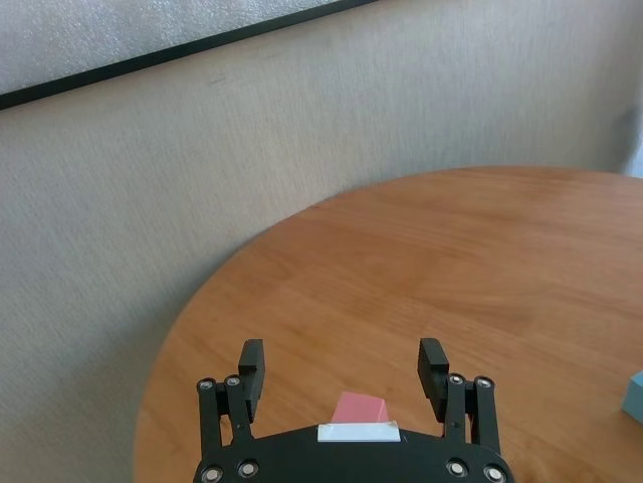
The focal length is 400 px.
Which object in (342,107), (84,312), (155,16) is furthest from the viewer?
(342,107)

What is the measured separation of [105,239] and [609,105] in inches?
45.18

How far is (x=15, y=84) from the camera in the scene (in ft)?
1.149

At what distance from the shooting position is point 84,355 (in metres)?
0.485

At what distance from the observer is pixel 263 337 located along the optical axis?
1.245ft

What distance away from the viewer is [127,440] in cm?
55.9

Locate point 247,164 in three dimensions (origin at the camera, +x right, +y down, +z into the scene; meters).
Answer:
(-0.090, -0.106, 0.515)

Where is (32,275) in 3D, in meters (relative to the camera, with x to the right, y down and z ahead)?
(-0.308, 0.032, 0.423)

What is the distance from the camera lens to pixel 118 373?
0.517m

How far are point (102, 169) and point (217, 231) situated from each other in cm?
15.6

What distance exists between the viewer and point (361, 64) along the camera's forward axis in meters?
0.552

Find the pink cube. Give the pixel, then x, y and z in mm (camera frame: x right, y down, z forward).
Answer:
(362,411), at (29, 107, 255)

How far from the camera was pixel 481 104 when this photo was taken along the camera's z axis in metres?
0.715

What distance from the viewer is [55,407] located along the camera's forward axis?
488 millimetres

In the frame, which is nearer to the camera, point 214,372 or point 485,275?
point 214,372

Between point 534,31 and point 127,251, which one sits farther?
point 534,31

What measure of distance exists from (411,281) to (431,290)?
0.025m

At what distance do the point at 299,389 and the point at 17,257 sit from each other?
33.0 cm
